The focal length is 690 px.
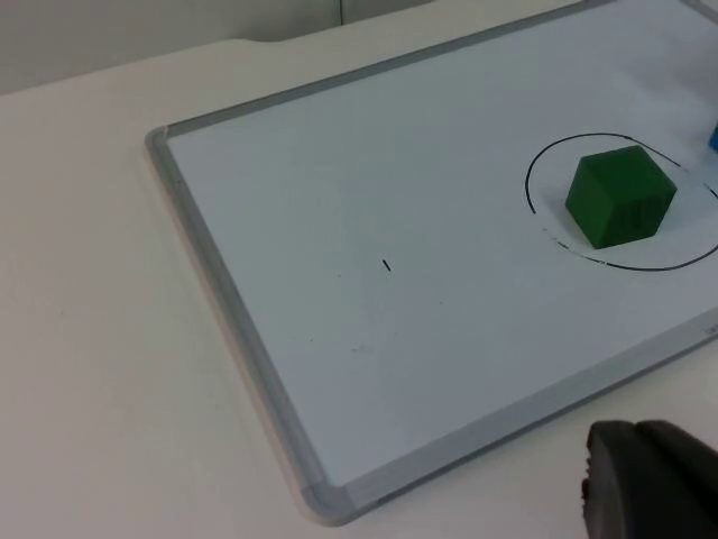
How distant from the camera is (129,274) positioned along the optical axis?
51.2 centimetres

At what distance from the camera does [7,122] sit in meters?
0.638

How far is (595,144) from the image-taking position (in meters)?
0.591

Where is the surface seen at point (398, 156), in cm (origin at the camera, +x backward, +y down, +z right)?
(-58.7, -10.7, 3.0)

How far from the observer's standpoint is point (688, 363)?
1.481 feet

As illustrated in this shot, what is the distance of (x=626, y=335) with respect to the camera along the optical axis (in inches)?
18.20

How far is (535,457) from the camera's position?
410 mm

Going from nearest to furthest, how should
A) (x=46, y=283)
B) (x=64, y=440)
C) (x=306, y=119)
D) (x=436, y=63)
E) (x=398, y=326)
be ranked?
(x=64, y=440) < (x=398, y=326) < (x=46, y=283) < (x=306, y=119) < (x=436, y=63)

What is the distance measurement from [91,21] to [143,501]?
1.554 ft

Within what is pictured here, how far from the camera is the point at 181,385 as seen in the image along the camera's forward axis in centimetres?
44.8

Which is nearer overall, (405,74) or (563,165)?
(563,165)

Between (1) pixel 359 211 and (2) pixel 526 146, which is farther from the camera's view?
(2) pixel 526 146

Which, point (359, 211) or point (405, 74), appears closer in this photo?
point (359, 211)

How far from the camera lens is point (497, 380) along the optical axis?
442mm

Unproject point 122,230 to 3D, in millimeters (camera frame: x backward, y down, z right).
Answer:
(-542, -40, -189)

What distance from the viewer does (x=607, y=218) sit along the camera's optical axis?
487 millimetres

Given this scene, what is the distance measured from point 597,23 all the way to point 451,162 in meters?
0.273

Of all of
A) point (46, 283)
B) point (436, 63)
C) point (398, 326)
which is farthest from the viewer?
point (436, 63)

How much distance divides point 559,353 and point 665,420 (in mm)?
74

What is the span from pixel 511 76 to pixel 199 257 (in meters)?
0.347

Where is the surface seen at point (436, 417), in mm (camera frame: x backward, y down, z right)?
(-426, 84, 45)

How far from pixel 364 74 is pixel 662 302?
0.353m

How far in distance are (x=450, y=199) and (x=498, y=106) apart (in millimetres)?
134
